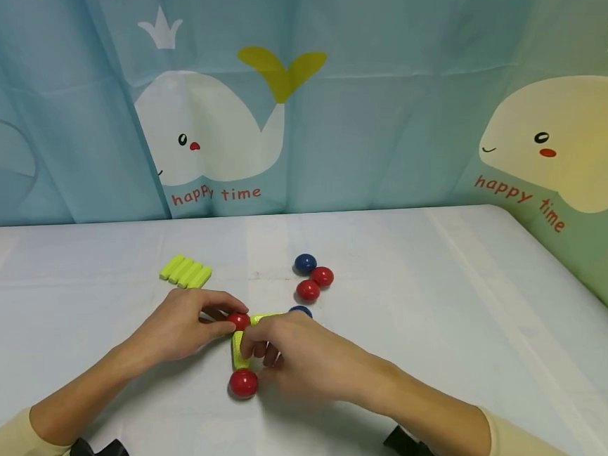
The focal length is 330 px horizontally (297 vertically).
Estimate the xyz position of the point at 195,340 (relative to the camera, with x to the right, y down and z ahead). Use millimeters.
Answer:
(-118, 137, 353)

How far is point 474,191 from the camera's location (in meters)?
0.745

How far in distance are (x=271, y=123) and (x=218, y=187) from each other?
163 mm

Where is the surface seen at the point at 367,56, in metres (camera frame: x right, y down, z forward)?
(0.079, -0.241, 0.438)

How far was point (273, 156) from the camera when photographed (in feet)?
1.878

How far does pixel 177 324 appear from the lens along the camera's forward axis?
34.8 centimetres

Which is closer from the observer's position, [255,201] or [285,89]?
[285,89]

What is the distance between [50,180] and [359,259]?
1.796 feet

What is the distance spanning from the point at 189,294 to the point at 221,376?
130 mm

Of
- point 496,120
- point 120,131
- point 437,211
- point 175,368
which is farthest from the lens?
point 437,211

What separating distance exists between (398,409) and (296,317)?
115 millimetres

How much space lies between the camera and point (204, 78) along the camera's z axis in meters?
0.448

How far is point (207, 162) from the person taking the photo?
1.815 ft

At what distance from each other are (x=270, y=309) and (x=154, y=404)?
7.77 inches

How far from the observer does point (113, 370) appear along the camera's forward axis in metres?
0.297

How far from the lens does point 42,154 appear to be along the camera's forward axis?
18.14 inches

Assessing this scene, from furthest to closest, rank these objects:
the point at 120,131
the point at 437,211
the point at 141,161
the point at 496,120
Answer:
the point at 437,211 > the point at 496,120 > the point at 141,161 > the point at 120,131

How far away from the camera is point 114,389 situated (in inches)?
11.72

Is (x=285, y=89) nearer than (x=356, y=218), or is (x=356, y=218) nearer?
(x=285, y=89)

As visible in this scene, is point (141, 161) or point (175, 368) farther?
point (141, 161)

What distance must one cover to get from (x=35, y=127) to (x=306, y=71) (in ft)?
1.322

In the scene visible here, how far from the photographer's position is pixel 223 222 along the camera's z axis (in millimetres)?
624

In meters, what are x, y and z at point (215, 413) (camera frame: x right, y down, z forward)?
(-0.101, 0.239, 0.380)
